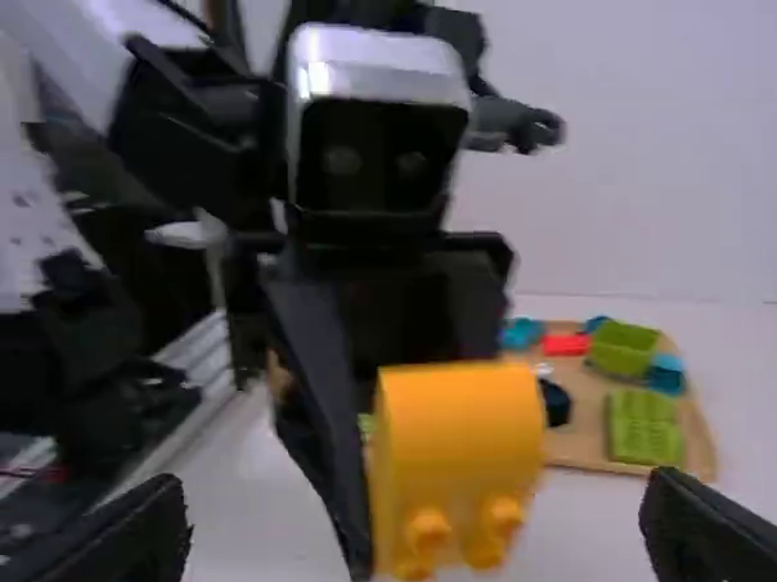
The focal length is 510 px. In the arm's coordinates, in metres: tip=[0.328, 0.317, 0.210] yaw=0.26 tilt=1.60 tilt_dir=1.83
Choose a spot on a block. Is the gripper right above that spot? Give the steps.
Block: pixel (459, 445)
Where the gripper would land: (416, 498)
Error right in the picture ≈ 0.008 m
Error up in the picture ≈ 0.003 m
Picture right, in the arm's axes = (cos(yaw), sin(yaw)) = (cos(0.26), sin(0.26)) = (0.966, 0.257)
Picture up, in the arm's axes = (-sin(yaw), cos(yaw)) = (-0.257, 0.966)
Move = error right × picture right + error up × picture up = 0.008 × (0.966, 0.257) + 0.003 × (-0.257, 0.966) = (0.007, 0.005) m
Target = tip + move = (0.328, 0.317) + (0.007, 0.005) = (0.335, 0.322) m
Distance to move = √(0.007² + 0.005²) = 0.009 m
Lined up (within 0.02 m)? 0.009 < 0.02, so yes
